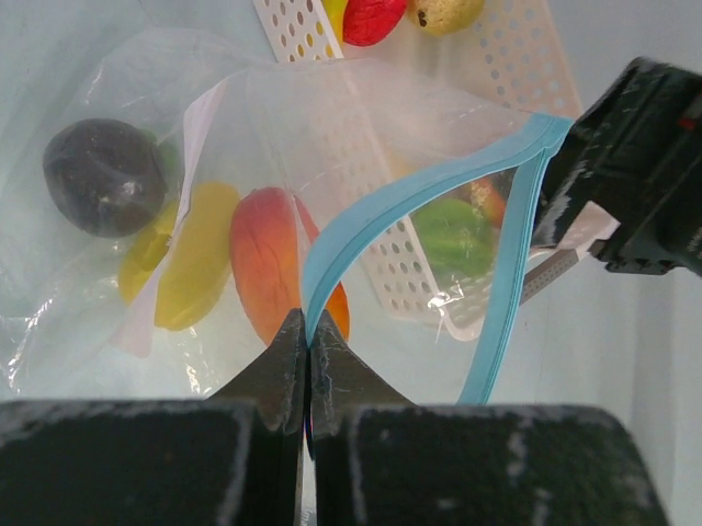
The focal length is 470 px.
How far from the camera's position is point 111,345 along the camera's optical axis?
283 mm

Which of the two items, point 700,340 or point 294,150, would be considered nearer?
point 294,150

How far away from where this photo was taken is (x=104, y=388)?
280 millimetres

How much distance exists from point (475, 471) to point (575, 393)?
534 mm

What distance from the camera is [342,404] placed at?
0.08 meters

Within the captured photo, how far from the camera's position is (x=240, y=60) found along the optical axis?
33.5 cm

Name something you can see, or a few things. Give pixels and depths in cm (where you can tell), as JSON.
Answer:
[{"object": "orange-red mango", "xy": [270, 258], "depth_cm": 24.6}, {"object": "dark ring", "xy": [103, 175]}]

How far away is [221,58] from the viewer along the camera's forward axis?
328 millimetres

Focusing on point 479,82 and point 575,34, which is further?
point 575,34

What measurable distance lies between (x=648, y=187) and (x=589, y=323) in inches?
12.50

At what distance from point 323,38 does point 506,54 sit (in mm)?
203

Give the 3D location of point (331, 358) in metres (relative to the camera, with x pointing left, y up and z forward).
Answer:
(0.004, -0.021, 0.102)

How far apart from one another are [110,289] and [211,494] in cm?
29.1

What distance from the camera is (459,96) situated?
43.2 cm

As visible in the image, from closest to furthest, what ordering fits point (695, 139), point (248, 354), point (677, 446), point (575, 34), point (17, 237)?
point (695, 139), point (17, 237), point (248, 354), point (575, 34), point (677, 446)

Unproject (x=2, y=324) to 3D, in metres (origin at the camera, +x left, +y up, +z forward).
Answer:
(0.200, -0.036, 0.254)

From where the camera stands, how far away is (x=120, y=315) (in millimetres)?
287

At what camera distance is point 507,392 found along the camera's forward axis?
453 millimetres
